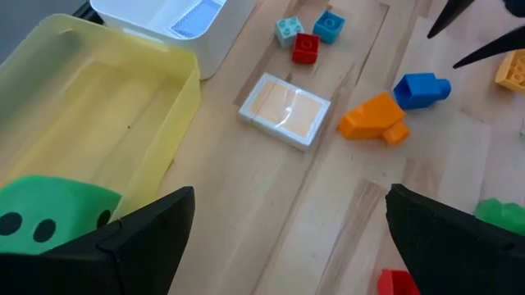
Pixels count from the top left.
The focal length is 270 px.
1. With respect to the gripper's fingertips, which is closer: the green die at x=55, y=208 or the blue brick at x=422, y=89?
green die
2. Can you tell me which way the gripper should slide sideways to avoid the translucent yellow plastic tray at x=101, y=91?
right
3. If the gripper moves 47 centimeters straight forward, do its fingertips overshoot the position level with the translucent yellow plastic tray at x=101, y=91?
Yes
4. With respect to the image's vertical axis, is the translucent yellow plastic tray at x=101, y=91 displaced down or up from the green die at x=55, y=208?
up
